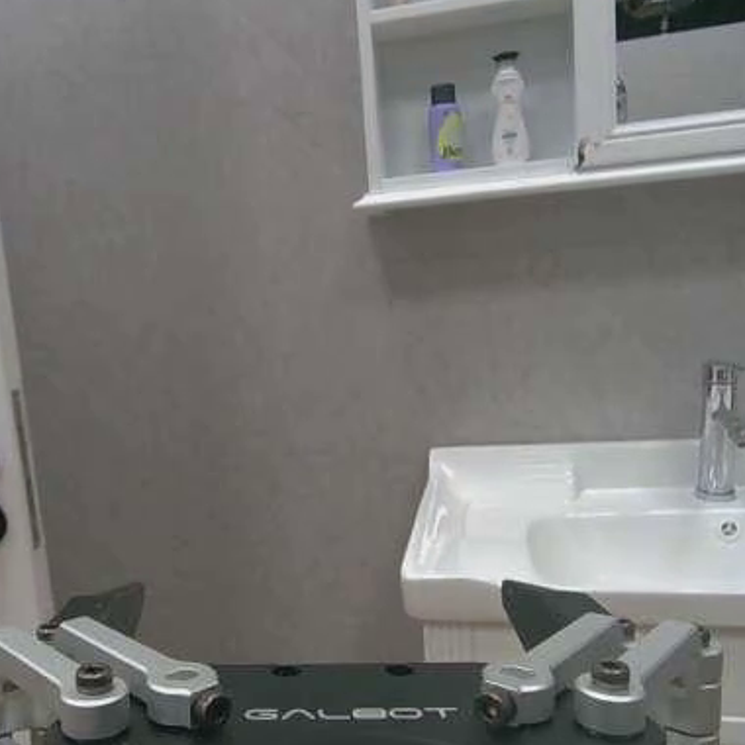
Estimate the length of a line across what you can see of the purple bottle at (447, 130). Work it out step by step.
Actual size: about 11.8 cm
Edge pixels: (447, 83), (447, 169)
Apparent size = 169 - 83 = 86 px
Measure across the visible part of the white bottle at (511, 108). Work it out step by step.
Actual size: about 14.7 cm
Edge pixels: (511, 51), (511, 163)
Apparent size = 163 - 51 = 112 px
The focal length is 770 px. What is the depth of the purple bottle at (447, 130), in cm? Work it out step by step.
Depth = focal length * actual size / apparent size = 770 * 11.8 / 86 = 105.7 cm
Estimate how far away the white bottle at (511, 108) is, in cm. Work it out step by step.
Depth = focal length * actual size / apparent size = 770 * 14.7 / 112 = 101.1 cm
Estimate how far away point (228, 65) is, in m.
1.185
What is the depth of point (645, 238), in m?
1.080
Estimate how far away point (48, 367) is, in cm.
136.0
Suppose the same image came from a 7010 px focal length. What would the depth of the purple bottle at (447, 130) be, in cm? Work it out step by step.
Depth = focal length * actual size / apparent size = 7010 * 11.8 / 86 = 961.8 cm
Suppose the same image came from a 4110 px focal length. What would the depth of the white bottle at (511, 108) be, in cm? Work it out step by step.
Depth = focal length * actual size / apparent size = 4110 * 14.7 / 112 = 539.4 cm
